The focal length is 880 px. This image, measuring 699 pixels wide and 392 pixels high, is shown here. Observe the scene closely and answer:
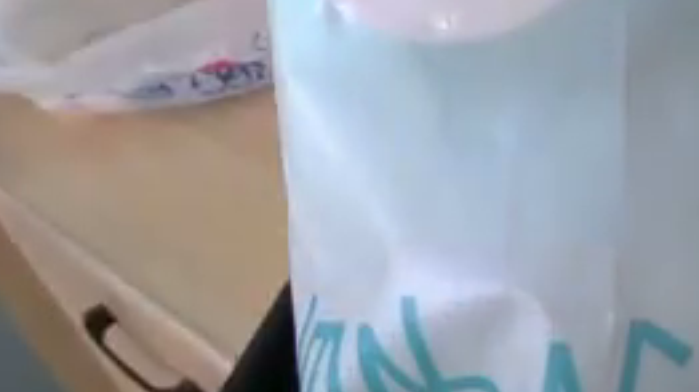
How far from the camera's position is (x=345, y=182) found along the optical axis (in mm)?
76

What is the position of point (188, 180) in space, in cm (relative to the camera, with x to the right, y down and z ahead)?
(-9.0, -0.9, 54.4)

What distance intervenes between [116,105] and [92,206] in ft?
0.299

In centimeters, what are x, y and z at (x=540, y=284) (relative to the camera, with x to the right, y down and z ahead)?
(1.5, 0.7, 6.8)

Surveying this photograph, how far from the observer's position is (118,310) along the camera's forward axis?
21.95 inches

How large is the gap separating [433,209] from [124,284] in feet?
1.412

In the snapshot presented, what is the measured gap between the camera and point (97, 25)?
73.2 cm

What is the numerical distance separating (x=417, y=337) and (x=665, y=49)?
3.1 cm

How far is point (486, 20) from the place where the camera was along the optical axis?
0.067 meters

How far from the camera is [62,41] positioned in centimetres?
69.7

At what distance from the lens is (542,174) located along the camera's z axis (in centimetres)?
6.7

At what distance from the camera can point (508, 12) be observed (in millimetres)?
66

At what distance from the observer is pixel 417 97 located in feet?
0.232

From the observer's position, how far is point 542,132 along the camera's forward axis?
66 millimetres

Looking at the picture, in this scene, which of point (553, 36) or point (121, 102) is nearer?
point (553, 36)

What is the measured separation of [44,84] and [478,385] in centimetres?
57.7

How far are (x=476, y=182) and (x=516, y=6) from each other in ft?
0.046

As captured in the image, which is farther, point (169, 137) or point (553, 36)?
point (169, 137)

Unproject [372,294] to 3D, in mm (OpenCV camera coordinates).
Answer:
(2, 8, 76)
